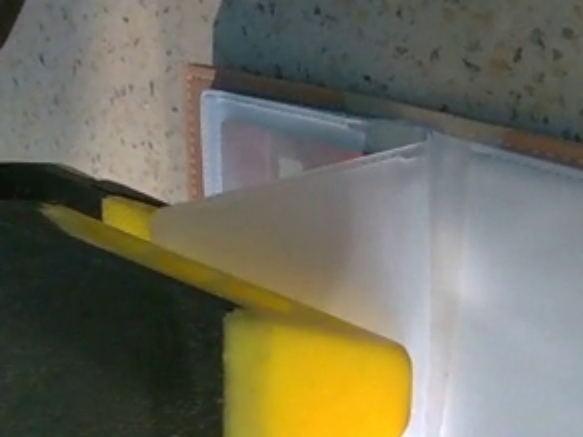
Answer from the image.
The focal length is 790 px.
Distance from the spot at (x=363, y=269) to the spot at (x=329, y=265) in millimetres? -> Approx. 9 mm.
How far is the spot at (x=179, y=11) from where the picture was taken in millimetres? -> Approx. 221 mm.
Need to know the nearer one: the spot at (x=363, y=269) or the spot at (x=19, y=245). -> The spot at (x=19, y=245).
